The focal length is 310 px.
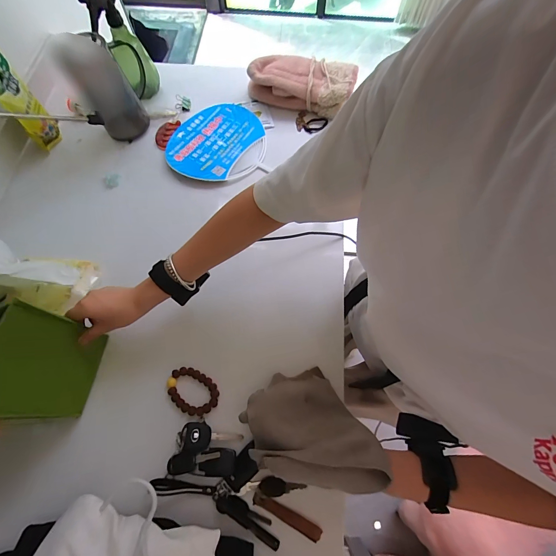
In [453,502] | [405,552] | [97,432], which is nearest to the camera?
[453,502]

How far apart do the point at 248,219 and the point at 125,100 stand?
0.48 metres

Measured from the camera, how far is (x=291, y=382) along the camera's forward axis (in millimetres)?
464

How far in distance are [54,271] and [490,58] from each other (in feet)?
1.95

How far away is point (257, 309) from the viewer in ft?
1.86

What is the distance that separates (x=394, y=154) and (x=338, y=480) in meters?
0.34

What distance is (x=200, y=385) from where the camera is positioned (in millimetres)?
487

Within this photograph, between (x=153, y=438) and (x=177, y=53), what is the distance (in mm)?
2492

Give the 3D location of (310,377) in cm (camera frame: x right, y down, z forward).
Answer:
(5.1, 15.6, 47.8)

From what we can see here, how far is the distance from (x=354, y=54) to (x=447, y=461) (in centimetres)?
265.2

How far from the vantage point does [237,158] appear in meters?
0.66

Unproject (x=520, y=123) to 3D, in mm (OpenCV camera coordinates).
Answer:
(140, -89, 177)

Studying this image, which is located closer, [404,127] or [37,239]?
[404,127]

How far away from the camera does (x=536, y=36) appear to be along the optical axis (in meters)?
0.16

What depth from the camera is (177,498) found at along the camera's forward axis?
0.43m

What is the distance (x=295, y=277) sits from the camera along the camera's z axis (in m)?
0.57

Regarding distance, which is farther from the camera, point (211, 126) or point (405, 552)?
point (405, 552)

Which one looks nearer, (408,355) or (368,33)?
(408,355)

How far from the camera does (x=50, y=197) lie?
0.63 meters

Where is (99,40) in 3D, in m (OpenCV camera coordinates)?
(-0.325, -0.434, 0.558)

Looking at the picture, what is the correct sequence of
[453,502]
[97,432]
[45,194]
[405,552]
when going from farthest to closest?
[405,552] > [45,194] > [97,432] > [453,502]

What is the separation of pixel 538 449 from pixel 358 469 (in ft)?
0.59

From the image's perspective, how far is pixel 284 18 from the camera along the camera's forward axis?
2.23 m
